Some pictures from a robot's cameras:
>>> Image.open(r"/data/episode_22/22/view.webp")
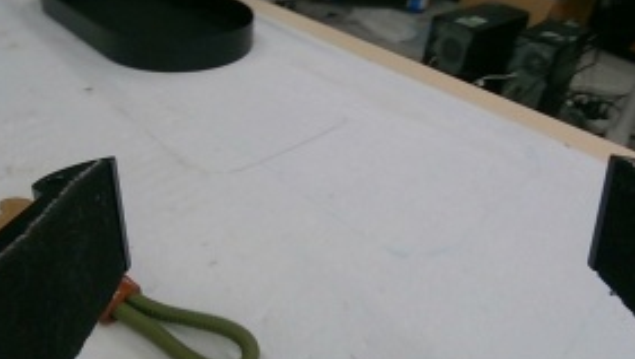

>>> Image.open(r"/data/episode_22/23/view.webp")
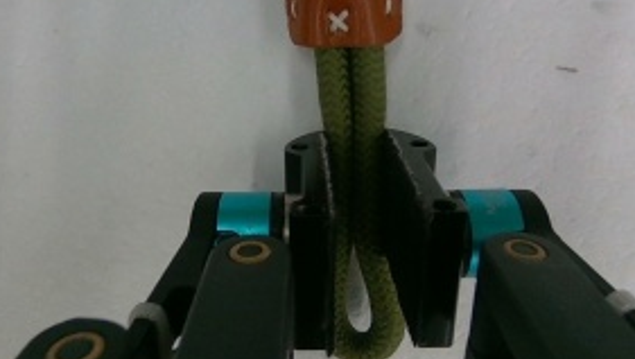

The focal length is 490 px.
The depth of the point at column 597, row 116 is 4.3 in.
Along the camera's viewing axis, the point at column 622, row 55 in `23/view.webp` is 4.2 in out.
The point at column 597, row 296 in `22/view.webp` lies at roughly 9.9 in from the camera.
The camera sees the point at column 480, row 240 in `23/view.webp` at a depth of 2.9 in.
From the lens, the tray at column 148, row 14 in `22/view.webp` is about 21.4 in away.
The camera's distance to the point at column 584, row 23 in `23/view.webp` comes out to 4.1 in.
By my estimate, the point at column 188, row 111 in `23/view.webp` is 4.1 in from the camera.
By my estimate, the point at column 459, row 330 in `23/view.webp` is 4.6 in from the camera.
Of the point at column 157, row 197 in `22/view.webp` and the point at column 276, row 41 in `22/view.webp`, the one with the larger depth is the point at column 276, row 41 in `22/view.webp`.
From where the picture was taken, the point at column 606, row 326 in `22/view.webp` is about 9.4 in away.
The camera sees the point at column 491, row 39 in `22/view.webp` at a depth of 64.5 in.
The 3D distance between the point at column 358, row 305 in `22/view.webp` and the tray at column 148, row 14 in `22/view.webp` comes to 17.7 in.
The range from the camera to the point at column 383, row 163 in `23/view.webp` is 3.6 in.
